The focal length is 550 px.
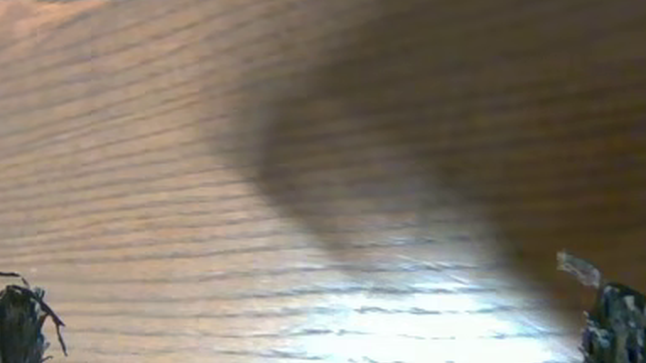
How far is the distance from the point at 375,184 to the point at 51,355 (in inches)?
4.86

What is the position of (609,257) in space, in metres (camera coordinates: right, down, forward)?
(0.056, 0.015, 0.109)

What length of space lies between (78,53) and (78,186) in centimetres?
4.1

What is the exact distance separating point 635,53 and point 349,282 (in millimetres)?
77

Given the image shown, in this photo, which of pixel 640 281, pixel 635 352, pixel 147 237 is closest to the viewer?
pixel 635 352

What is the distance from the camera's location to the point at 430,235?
0.123 meters

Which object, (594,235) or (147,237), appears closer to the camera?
(594,235)

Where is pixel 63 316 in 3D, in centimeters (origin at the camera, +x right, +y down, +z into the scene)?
(-8.2, 4.2, 17.3)

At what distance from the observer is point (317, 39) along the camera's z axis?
0.425 ft

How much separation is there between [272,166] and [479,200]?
5.1 cm

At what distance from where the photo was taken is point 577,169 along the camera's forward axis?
0.110 m

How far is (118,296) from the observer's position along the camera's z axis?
16.2 centimetres

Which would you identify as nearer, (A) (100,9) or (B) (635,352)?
(B) (635,352)

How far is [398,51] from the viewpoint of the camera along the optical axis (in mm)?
122

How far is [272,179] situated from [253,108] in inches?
0.73

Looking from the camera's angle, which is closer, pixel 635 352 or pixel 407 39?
pixel 635 352

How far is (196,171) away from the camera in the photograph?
147mm

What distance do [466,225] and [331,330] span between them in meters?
0.042

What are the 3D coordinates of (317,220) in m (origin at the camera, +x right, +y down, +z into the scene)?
(-0.001, 0.009, 0.134)

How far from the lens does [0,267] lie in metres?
0.183

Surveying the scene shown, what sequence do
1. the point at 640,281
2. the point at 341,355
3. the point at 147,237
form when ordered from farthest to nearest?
1. the point at 147,237
2. the point at 341,355
3. the point at 640,281

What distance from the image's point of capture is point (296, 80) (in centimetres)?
13.3

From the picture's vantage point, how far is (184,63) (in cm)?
14.6
